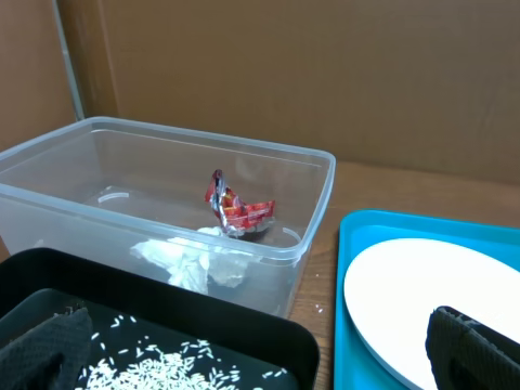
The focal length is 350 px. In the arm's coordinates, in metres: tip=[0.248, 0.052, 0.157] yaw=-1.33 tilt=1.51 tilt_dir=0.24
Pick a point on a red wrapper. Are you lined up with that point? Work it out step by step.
Red wrapper: pixel (244, 218)
Where the gripper would land if lowered vertically: below the image
Gap right in the image ≈ -0.010 m
Gap up in the image ≈ 0.221 m
Image right, in the arm's axes = (cos(yaw), sin(yaw)) = (cos(-1.33), sin(-1.33)) = (0.238, -0.971)
Image up, in the arm's axes = (-sin(yaw), cos(yaw)) = (0.971, 0.238)
Move = gap right * image right + gap up * image up = -0.010 * (0.238, -0.971) + 0.221 * (0.971, 0.238) = (0.212, 0.062) m
Target = tip + move = (0.248, 0.052) + (0.212, 0.062) = (0.460, 0.114) m
Length of the move = sqrt(0.212^2 + 0.062^2) = 0.221 m
Lined up (within 0.02 m)? 0.221 >= 0.02, so no
